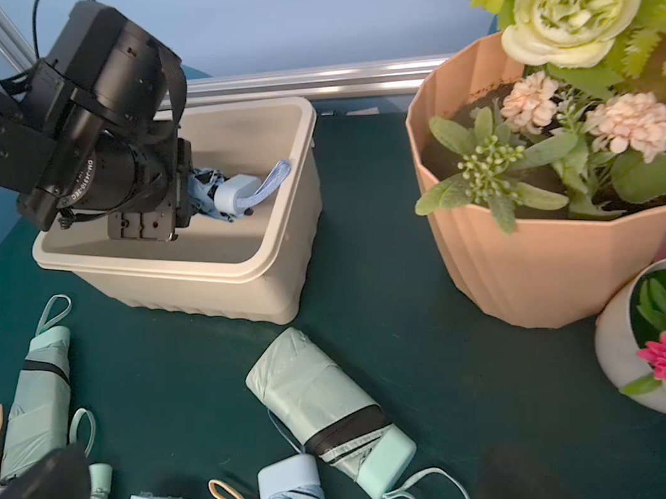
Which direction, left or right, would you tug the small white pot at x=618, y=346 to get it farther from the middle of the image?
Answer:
right
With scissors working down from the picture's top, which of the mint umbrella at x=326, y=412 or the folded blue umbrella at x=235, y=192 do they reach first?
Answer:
the folded blue umbrella
